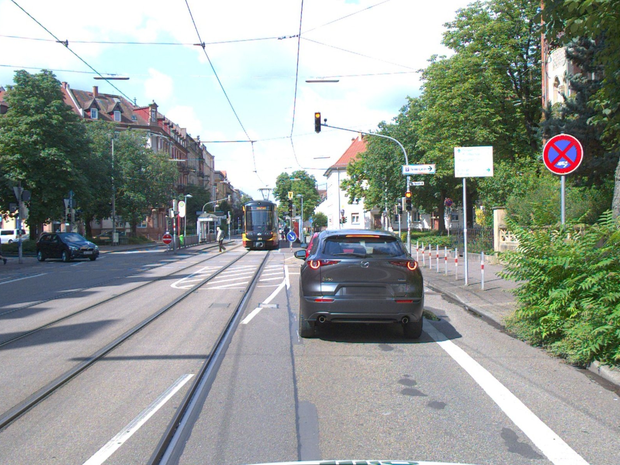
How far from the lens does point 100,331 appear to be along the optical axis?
9.74 meters

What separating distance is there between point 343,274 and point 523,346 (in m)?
2.69

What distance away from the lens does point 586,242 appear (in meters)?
8.01

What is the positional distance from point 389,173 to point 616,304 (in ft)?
137

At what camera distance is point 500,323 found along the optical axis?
11.0 meters

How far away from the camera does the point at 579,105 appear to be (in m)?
12.5

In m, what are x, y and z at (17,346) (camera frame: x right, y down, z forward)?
(-3.96, 1.47, 8.66)

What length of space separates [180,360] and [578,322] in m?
5.01

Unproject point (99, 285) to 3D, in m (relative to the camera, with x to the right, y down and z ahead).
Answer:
(-6.14, 1.46, 18.60)

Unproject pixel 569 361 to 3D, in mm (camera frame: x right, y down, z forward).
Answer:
(3155, 1496, 7507)

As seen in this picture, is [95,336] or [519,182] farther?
[519,182]

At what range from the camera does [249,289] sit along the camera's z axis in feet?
53.2

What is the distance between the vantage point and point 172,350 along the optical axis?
26.3 feet

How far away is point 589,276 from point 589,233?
2.50 feet

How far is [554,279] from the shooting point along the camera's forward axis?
851 cm

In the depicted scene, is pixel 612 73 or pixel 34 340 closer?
pixel 612 73

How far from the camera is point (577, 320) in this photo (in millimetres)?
8041

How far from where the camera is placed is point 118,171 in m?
59.2

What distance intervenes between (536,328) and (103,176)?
52.1m

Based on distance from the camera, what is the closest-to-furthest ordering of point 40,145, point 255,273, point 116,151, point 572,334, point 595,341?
point 595,341 < point 572,334 < point 255,273 < point 40,145 < point 116,151

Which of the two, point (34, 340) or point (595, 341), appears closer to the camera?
point (595, 341)

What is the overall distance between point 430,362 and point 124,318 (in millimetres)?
5963

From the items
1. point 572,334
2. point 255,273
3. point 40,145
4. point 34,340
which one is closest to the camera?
point 572,334
